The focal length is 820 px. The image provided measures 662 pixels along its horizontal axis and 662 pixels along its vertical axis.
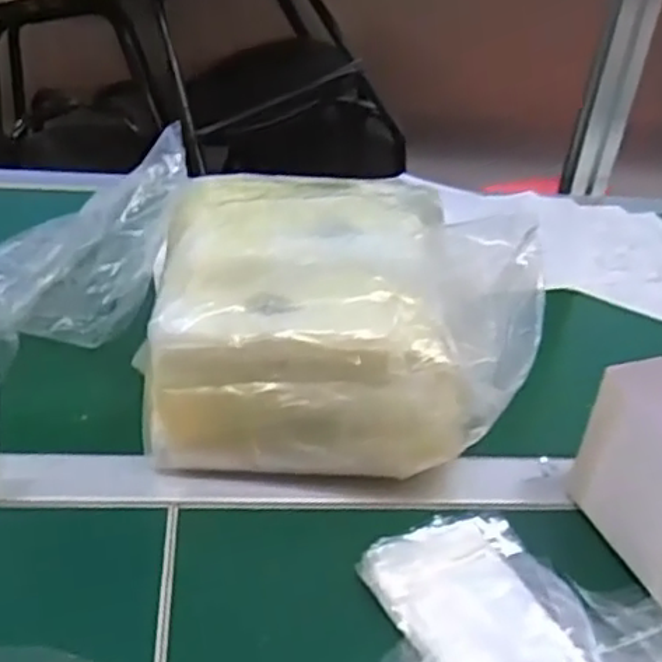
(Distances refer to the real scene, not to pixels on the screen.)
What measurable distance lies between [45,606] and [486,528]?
11.38 inches

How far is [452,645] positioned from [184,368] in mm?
203

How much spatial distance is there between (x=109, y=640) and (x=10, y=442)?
157mm

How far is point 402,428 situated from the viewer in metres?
0.476

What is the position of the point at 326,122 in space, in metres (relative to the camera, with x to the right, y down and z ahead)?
(-0.008, -0.408, 1.594)

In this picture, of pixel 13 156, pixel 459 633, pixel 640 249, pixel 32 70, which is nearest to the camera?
pixel 459 633

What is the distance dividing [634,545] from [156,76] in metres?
1.270

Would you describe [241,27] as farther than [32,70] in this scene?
No

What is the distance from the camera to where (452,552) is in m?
0.455

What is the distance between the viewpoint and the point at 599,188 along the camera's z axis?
3.063ft

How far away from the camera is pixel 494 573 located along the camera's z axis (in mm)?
446

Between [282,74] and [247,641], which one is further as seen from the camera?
[282,74]

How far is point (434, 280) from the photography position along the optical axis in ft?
1.643

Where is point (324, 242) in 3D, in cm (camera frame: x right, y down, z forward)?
(-0.4, -5.5, 50.8)

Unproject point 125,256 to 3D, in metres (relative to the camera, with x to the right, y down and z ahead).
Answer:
(-0.139, -0.050, 0.545)

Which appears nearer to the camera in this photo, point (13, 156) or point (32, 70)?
point (13, 156)

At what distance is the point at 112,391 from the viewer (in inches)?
23.87

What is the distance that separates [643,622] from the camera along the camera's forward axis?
16.13 inches

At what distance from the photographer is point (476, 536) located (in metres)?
0.475

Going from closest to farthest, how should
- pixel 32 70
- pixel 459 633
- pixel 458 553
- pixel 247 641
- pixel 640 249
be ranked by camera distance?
pixel 459 633 → pixel 458 553 → pixel 247 641 → pixel 640 249 → pixel 32 70

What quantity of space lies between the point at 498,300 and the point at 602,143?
0.517 meters

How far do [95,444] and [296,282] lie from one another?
0.728 ft

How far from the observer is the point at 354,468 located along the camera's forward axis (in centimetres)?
50.0
